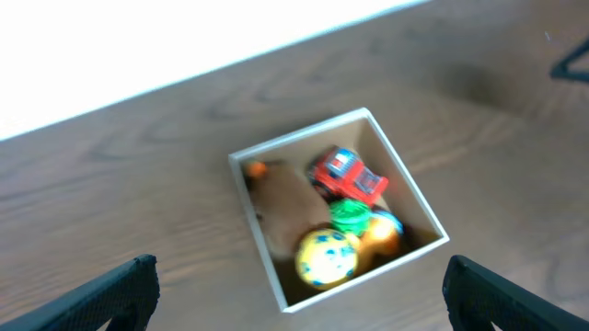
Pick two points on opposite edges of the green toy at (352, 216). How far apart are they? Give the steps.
Real size ~ 4.6 cm
Edge pixels: (331, 213), (369, 220)
Size in pixels = sqrt((369 - 331)**2 + (220 - 213)**2) = 39 px
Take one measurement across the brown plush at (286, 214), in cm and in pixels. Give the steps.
Real size ~ 9.0 cm
Edge pixels: (257, 179), (303, 234)
Size in pixels = sqrt((303 - 257)**2 + (234 - 179)**2) = 72 px
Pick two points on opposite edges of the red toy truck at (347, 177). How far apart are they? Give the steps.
Real size ~ 6.7 cm
Edge pixels: (331, 198), (361, 160)
Size in pixels = sqrt((361 - 331)**2 + (198 - 160)**2) = 48 px
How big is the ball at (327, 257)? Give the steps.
Real size ~ 6.2 cm
Edge pixels: (316, 288), (337, 230)
Size in pixels = sqrt((337 - 316)**2 + (288 - 230)**2) = 62 px
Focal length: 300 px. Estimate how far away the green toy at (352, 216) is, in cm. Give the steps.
Distance from the camera = focal length * real size / size in pixels = 300 * 4.6 / 39 = 35.4 cm
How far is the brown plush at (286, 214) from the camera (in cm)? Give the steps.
Distance from the camera = focal length * real size / size in pixels = 300 * 9.0 / 72 = 37.5 cm
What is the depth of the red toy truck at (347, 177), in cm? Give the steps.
Distance from the camera = focal length * real size / size in pixels = 300 * 6.7 / 48 = 41.9 cm
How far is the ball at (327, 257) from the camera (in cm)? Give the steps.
Distance from the camera = focal length * real size / size in pixels = 300 * 6.2 / 62 = 30.0 cm
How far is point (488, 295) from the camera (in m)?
0.077
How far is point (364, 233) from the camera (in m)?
0.370
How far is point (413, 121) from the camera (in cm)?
50.3
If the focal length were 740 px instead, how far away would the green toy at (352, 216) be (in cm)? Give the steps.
Distance from the camera = focal length * real size / size in pixels = 740 * 4.6 / 39 = 87.3 cm
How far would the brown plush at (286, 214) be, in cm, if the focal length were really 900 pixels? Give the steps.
Distance from the camera = focal length * real size / size in pixels = 900 * 9.0 / 72 = 112.5 cm
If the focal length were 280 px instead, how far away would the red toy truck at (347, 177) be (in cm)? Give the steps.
Distance from the camera = focal length * real size / size in pixels = 280 * 6.7 / 48 = 39.1 cm
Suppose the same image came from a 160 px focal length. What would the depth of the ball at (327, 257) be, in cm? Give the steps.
Distance from the camera = focal length * real size / size in pixels = 160 * 6.2 / 62 = 16.0 cm
